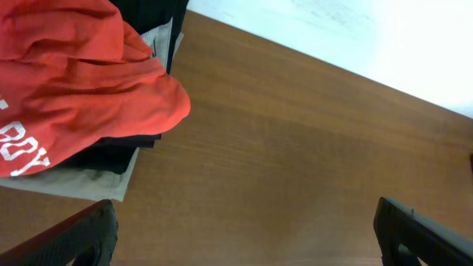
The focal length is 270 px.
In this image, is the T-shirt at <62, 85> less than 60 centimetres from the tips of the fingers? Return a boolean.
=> True
